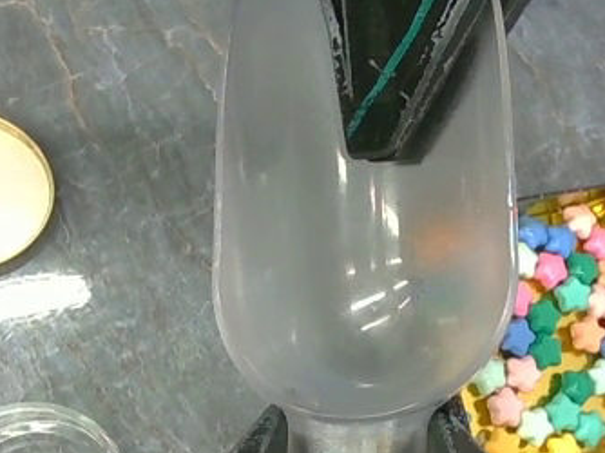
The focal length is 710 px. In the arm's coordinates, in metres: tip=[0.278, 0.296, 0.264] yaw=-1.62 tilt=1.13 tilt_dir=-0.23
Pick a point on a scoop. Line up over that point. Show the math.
Scoop: at (357, 258)
Where the gripper would land: (361, 429)
Gap right in the image ≈ -0.002 m
Gap up in the image ≈ 0.037 m
Image right, in the arm's axes = (cos(yaw), sin(yaw)) = (cos(-1.62), sin(-1.62)) = (-0.049, -0.999)
Image up, in the arm's axes = (-sin(yaw), cos(yaw)) = (0.999, -0.049)
Move = gap right * image right + gap up * image up = -0.002 * (-0.049, -0.999) + 0.037 * (0.999, -0.049) = (0.037, 0.000) m
Goal = tip + move = (0.278, 0.296) + (0.037, 0.000) = (0.315, 0.296) m
Length of the move = sqrt(0.037^2 + 0.000^2) = 0.037 m
Lined up before the move (within 0.02 m)? 0.037 >= 0.02, so no
